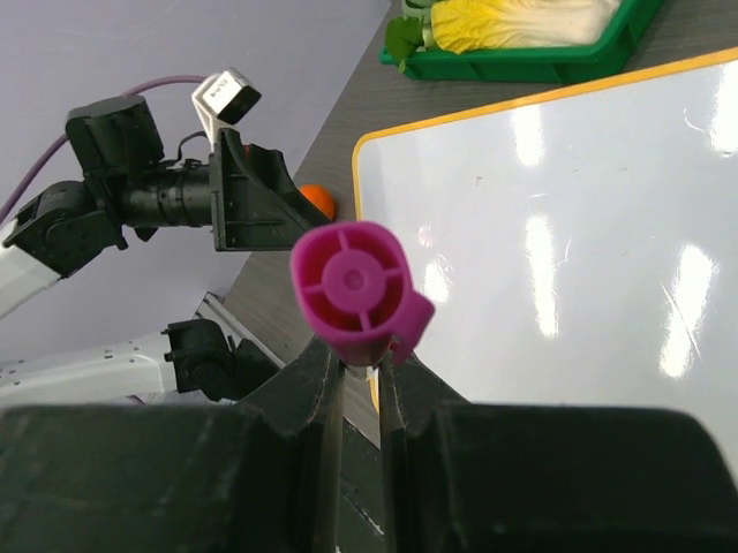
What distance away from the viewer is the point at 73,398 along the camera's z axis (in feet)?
1.605

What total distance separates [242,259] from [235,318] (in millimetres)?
169

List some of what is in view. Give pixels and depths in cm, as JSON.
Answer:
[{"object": "marker", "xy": [352, 289], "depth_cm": 7.1}]

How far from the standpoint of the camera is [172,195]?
410mm

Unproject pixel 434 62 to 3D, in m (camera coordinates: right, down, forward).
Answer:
(0.084, -0.284, 0.597)

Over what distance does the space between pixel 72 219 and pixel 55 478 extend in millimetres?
436

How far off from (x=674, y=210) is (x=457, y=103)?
430 millimetres

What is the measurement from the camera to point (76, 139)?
0.373 meters

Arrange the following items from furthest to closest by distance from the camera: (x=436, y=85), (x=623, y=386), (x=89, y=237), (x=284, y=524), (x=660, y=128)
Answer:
(x=436, y=85), (x=89, y=237), (x=623, y=386), (x=660, y=128), (x=284, y=524)

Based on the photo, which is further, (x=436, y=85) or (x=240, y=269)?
(x=240, y=269)

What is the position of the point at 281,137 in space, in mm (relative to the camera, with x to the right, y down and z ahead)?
(-172, -269, 874)

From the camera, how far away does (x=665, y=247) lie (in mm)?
245

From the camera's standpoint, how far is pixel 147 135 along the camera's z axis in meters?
0.397

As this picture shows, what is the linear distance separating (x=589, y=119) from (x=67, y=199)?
0.422 metres

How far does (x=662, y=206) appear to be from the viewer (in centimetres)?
24.3

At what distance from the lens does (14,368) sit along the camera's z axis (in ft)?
1.567

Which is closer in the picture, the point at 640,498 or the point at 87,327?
the point at 640,498

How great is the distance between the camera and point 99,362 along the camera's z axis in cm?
49.8
